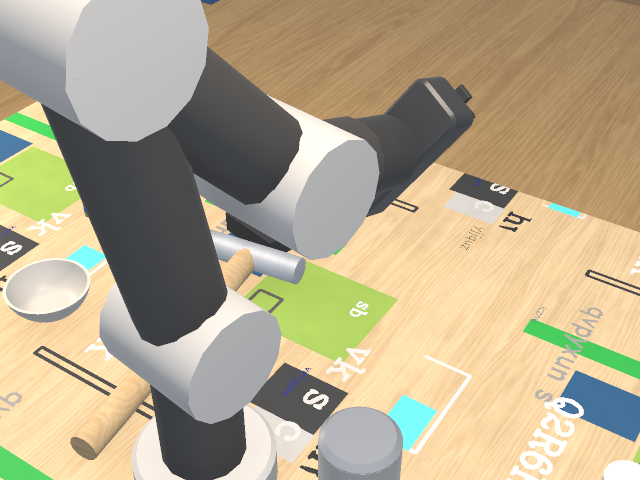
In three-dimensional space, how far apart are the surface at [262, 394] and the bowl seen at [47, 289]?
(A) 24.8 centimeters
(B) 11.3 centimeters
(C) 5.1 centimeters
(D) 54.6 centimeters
A

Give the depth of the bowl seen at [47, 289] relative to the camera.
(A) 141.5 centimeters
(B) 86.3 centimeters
B

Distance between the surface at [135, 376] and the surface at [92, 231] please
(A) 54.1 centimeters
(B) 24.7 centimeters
B

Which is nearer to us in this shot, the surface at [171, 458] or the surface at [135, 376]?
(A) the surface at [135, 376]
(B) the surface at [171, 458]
B

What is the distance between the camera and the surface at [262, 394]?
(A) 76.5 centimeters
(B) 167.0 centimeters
A

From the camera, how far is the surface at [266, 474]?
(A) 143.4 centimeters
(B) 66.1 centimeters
B

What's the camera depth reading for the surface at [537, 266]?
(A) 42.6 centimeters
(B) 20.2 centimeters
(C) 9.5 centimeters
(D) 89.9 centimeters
D

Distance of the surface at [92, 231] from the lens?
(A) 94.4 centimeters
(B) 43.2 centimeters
A

